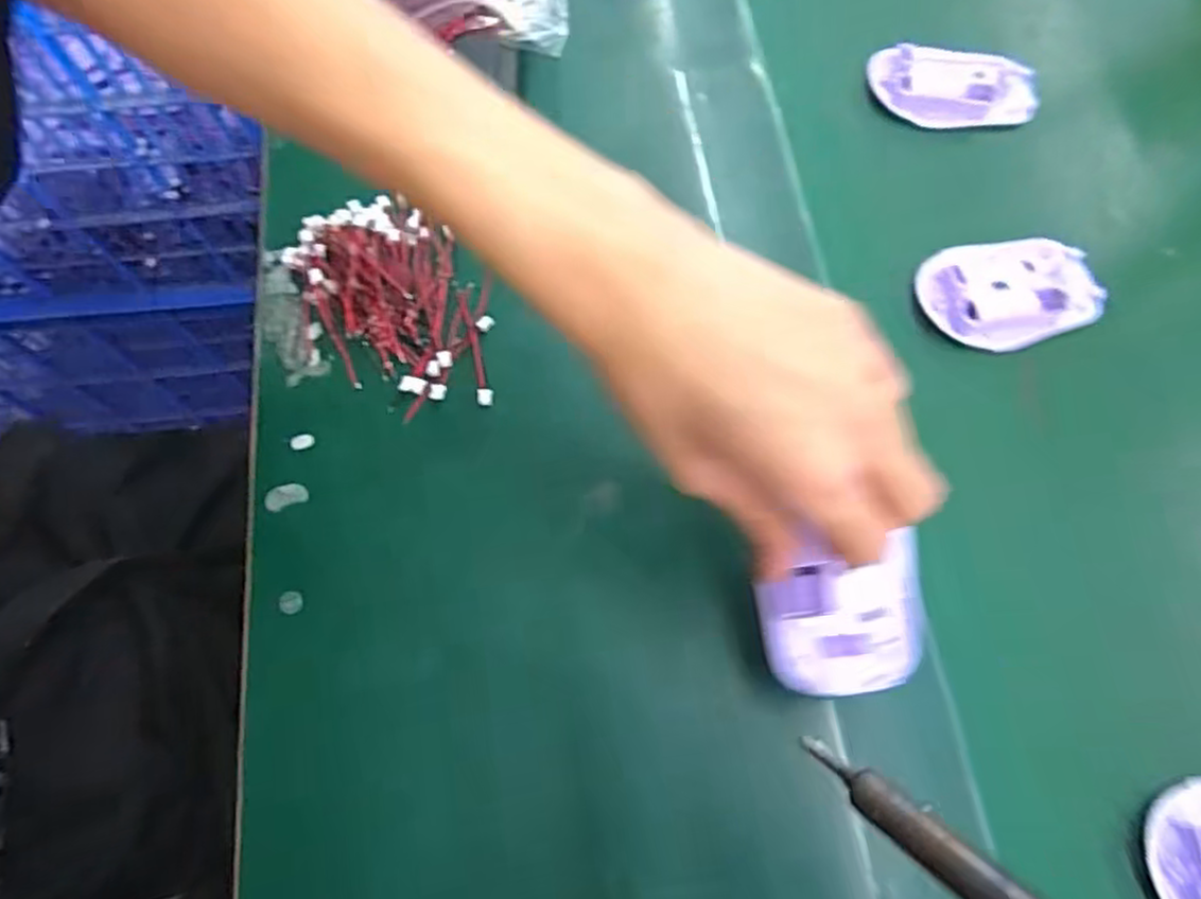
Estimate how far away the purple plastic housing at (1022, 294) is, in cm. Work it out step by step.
Opposite edges: (919, 308), (1104, 287)
Actual size ≈ 9.9 cm
Size in pixels = √((1104 - 919)² + (308 - 287)²) = 186 px
Focal length ≈ 740 px
Depth = focal length × actual size / size in pixels = 740 × 9.9 / 186 = 39.4 cm
